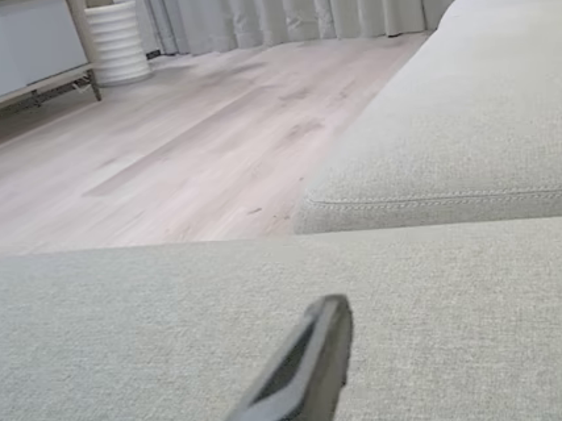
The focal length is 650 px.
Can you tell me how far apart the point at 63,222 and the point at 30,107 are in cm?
178.1

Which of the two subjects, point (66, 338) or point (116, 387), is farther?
point (66, 338)

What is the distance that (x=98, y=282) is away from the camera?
1.518ft

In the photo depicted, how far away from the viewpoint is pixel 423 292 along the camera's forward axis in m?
0.34

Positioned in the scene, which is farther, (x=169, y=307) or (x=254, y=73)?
(x=254, y=73)

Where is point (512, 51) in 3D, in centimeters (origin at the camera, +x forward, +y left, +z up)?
(93.0, -33.6, 24.0)

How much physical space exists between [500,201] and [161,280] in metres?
0.30

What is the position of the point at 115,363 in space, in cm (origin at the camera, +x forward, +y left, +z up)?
(34.5, 7.8, -7.5)

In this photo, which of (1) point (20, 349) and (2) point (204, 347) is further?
(1) point (20, 349)

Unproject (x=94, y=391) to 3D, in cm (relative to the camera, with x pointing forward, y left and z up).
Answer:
(32.7, 8.3, -8.4)

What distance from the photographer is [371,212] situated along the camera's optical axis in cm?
61.1

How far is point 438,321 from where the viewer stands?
0.30m

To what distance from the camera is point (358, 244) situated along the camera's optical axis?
432mm

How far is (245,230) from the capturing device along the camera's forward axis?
1509mm

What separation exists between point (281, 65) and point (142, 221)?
1.87m

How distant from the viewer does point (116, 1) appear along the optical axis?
3803 mm

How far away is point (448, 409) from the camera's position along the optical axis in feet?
0.81

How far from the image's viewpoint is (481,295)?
1.044 ft

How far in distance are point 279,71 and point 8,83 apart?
1.09 meters

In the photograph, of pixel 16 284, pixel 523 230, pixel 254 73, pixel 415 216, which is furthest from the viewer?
pixel 254 73

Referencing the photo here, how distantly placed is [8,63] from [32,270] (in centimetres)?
250.5

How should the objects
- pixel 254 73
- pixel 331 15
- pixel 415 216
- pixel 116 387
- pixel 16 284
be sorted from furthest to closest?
pixel 331 15 → pixel 254 73 → pixel 415 216 → pixel 16 284 → pixel 116 387

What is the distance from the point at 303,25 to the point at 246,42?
0.37m
